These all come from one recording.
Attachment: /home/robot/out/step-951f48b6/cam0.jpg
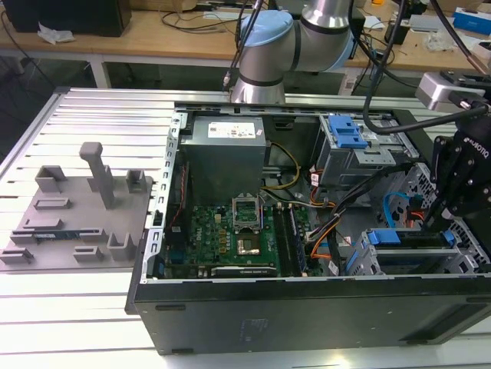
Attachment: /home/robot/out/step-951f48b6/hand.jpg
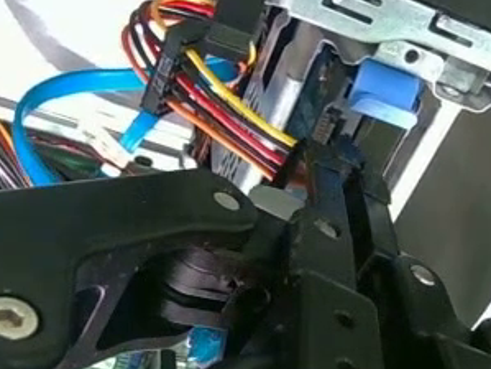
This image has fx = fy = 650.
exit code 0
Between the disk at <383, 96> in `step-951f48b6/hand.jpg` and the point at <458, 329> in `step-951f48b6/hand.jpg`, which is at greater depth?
disk at <383, 96> in `step-951f48b6/hand.jpg`
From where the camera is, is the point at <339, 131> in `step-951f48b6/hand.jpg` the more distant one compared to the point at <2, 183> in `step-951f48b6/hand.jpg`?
No
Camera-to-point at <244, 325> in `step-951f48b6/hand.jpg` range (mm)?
112
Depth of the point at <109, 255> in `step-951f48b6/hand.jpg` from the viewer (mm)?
88
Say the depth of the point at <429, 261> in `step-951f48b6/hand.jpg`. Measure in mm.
266
